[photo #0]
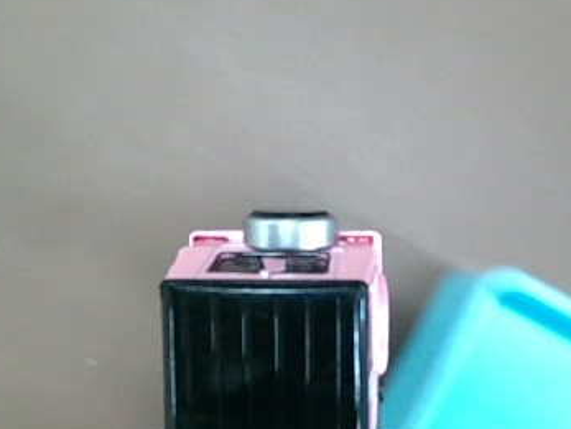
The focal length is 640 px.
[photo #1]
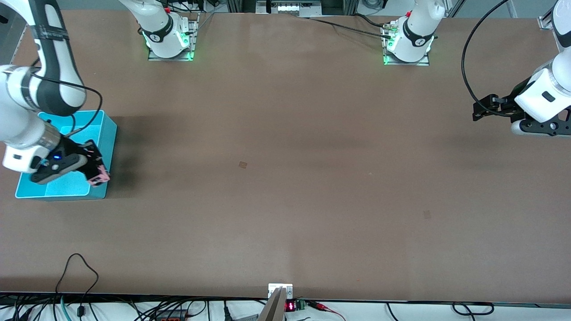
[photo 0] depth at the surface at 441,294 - 318 millimeters
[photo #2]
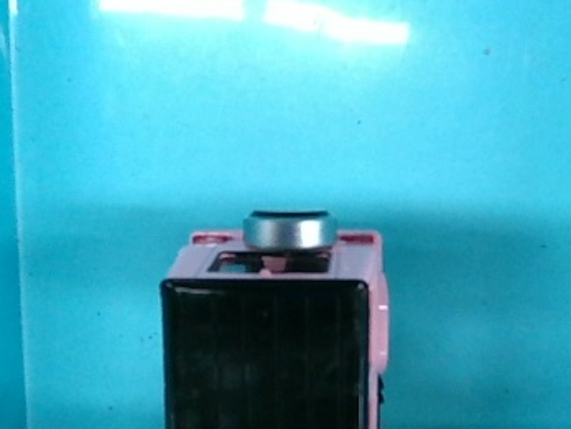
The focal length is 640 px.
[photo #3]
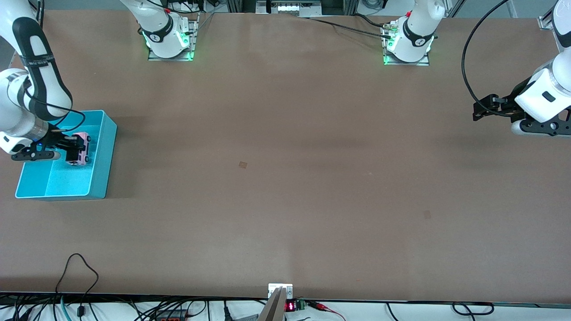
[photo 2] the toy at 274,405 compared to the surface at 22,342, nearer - The toy at 274,405
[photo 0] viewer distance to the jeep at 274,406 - 134 millimeters
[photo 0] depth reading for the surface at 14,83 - 346 millimeters
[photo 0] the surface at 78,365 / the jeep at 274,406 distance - 246 millimeters
